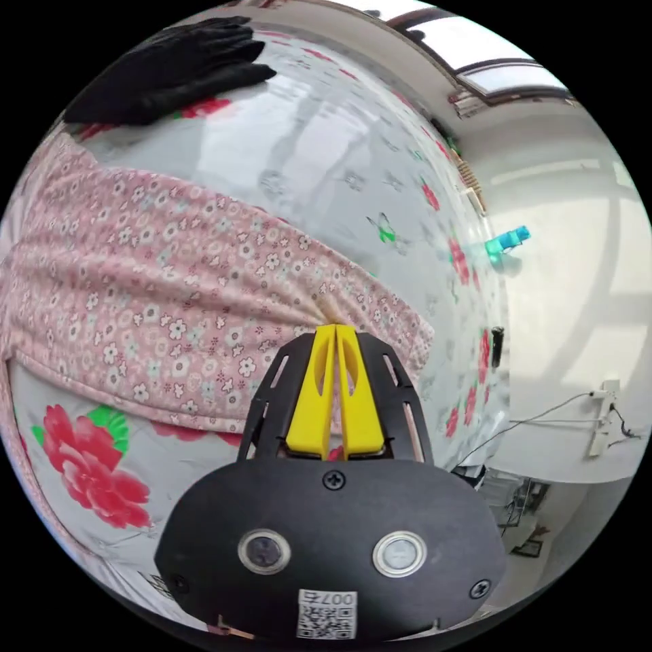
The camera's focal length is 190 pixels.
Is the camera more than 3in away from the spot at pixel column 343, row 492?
nope
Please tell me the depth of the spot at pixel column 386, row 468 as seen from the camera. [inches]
1.8
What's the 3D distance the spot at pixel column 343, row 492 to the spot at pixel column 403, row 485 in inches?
0.7
